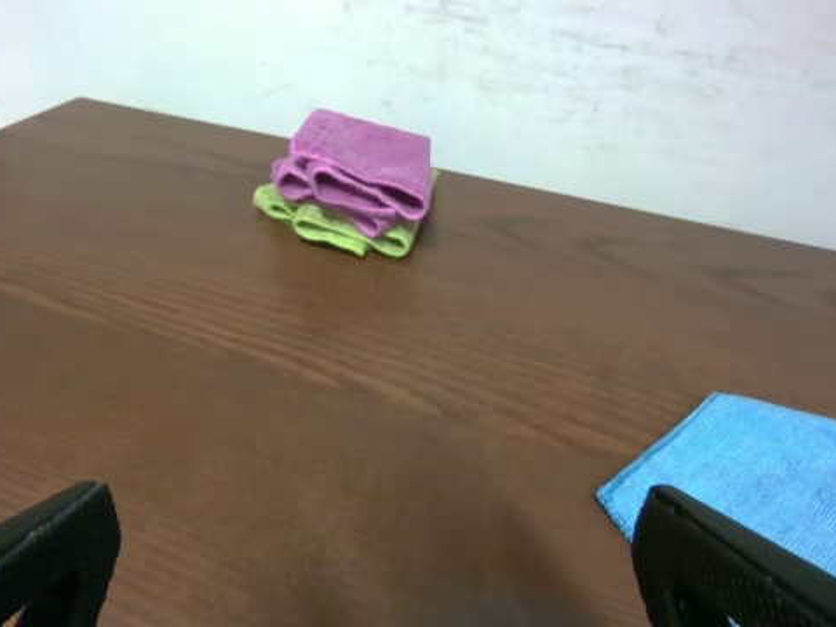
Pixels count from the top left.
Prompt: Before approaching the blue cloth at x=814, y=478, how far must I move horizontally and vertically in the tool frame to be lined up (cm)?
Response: 24.7 centimetres to the right, 14.7 centimetres down

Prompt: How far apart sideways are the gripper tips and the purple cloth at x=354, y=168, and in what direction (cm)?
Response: 1.3 centimetres to the left

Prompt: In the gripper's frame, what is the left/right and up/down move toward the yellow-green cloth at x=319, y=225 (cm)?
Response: 4.1 centimetres to the left, 6.0 centimetres down

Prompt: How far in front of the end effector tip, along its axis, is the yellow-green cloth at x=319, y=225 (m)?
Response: 0.356 metres

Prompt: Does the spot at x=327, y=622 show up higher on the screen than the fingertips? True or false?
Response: false

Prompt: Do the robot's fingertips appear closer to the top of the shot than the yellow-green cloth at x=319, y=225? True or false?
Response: false

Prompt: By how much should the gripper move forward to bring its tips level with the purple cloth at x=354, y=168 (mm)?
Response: 356 millimetres

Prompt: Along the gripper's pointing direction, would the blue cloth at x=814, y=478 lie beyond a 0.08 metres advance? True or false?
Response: true

